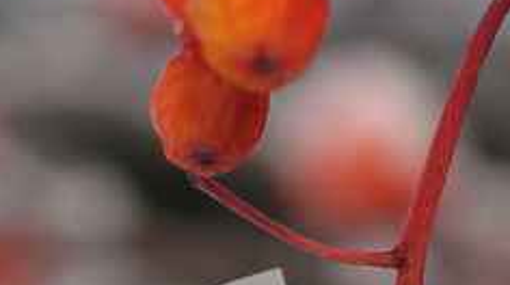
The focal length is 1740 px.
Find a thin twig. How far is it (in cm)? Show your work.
Location: (286, 229)
Endpoints: (191, 182), (394, 266)
Size in pixels = √((394 − 191)² + (266 − 182)²) = 220 px
Actual size ≈ 1.4 cm
Depth = focal length × actual size / size in pixels = 1740 × 1.4 / 220 = 11.1 cm
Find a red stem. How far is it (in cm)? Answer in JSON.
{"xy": [424, 197], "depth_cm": 11.0}
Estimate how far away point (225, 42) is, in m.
0.093
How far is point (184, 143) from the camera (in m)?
0.107
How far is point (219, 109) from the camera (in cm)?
10.7
